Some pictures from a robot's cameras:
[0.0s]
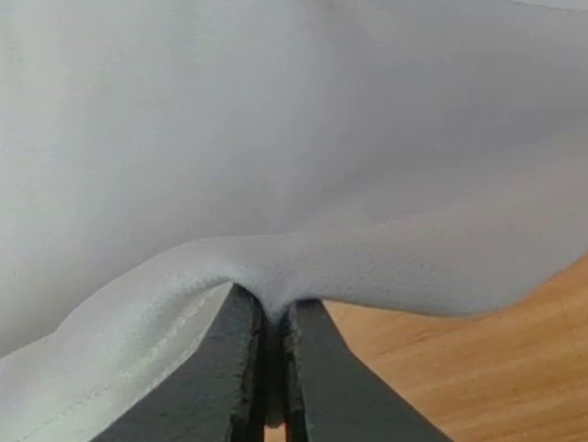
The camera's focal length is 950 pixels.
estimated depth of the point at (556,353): 30.7 cm
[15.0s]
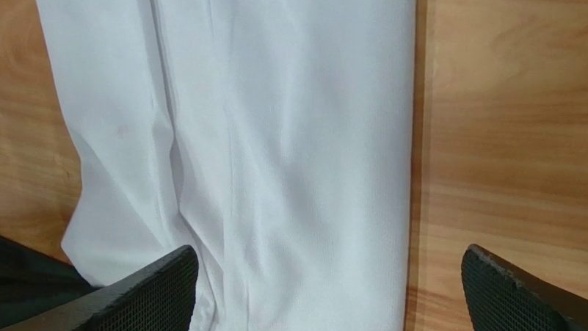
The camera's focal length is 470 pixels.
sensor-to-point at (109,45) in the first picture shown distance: 32.1 cm
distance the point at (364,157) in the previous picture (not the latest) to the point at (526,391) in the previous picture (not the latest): 9.3 cm
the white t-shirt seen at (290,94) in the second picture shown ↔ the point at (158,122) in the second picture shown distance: 9.6 cm
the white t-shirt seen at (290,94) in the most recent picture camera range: 22.0 cm
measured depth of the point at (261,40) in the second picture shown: 22.2 cm
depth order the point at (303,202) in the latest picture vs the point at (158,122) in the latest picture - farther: The point at (158,122) in the latest picture
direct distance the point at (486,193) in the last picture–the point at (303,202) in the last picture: 8.9 cm
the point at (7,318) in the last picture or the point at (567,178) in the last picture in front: The point at (567,178) in the last picture
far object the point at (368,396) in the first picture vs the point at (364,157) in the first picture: The point at (364,157) in the first picture
